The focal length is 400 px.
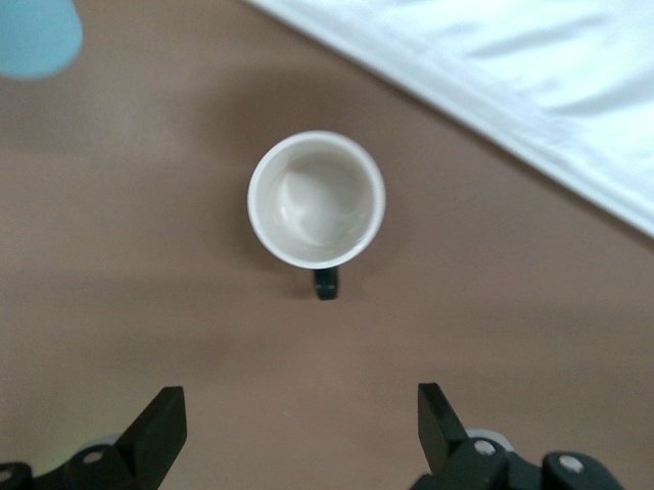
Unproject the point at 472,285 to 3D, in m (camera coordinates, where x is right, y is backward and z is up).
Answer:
(0.129, -0.357, -0.035)

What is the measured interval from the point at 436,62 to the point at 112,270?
0.341 metres

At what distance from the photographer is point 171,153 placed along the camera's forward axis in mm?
352

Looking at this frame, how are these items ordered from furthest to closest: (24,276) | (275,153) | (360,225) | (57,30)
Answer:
1. (24,276)
2. (57,30)
3. (360,225)
4. (275,153)

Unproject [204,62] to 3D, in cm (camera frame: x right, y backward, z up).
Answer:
(-10.8, -34.2, 16.0)

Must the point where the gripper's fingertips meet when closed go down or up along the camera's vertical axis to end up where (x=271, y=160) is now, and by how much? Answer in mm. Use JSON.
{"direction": "up", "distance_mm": 118}

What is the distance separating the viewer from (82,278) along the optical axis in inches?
14.08

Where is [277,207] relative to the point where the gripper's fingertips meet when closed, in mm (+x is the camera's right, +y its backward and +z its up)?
(-31, -154, 91)

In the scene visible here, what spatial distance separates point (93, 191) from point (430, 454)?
35.1 centimetres

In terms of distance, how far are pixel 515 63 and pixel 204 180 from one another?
0.940ft

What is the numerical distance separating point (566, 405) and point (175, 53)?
47.6cm

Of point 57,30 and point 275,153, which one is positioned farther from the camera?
point 57,30

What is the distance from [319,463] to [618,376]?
0.286 m

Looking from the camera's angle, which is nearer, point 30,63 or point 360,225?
point 360,225

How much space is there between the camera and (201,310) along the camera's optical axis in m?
0.363

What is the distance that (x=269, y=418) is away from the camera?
36.4 centimetres

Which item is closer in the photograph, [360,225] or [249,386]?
[360,225]

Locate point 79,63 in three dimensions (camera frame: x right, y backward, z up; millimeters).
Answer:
(-220, -344, 161)

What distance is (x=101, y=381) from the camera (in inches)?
14.42

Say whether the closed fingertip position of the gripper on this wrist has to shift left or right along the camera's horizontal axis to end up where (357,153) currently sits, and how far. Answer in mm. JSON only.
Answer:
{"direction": "right", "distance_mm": 30}

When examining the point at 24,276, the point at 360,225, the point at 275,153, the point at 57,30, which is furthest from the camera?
the point at 24,276

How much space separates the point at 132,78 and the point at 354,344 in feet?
1.010

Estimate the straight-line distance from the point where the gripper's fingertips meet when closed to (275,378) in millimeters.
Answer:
210

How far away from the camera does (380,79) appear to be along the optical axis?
34.0 cm

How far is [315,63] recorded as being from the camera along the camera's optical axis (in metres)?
0.343

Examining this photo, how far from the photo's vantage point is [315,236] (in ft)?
1.075

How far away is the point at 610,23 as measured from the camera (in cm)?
32.8
